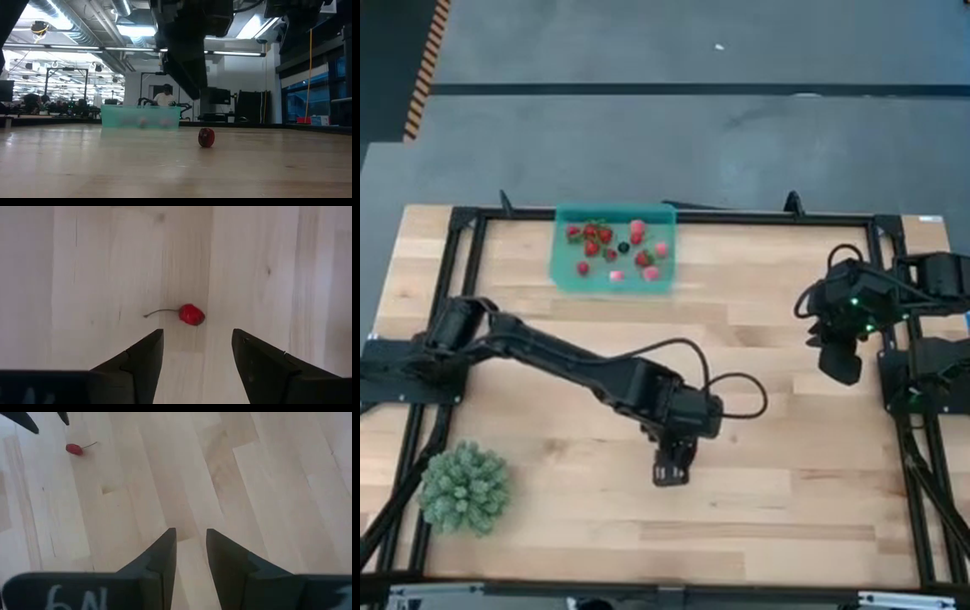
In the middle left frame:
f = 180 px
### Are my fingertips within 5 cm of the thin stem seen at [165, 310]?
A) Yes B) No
B

